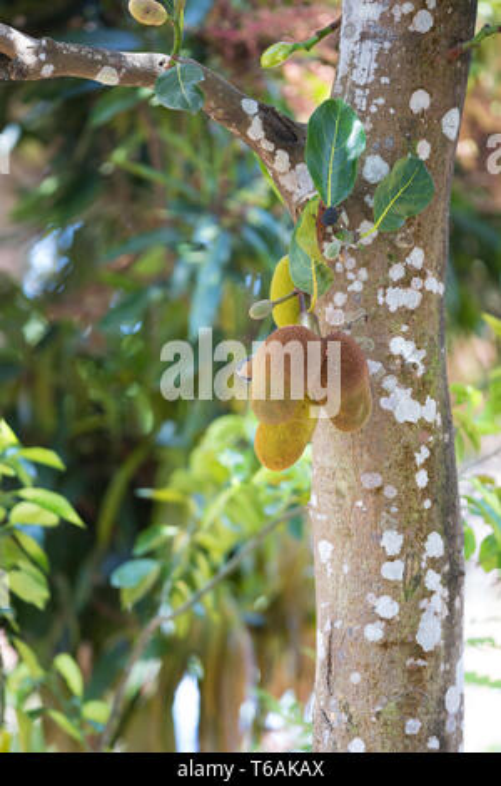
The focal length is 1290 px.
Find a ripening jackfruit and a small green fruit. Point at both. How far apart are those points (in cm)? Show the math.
Ripening jackfruit: at (284, 373), depth ≈ 136.4 cm
Small green fruit: at (283, 291), depth ≈ 154.5 cm
Offset across the image ≈ 10.0 cm
Depth offset = 154.5 - 136.4 = 18.1 cm
Straight-line distance = sqrt(offset across the image^2 + depth offset^2) = sqrt(10.0^2 + 18.1^2) = 20.7 cm
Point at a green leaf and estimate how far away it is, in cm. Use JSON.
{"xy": [334, 149], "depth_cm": 142.1}
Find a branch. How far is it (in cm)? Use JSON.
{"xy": [177, 614], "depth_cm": 231.0}
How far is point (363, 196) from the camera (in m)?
1.51
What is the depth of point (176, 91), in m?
1.43
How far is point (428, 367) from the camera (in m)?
1.52
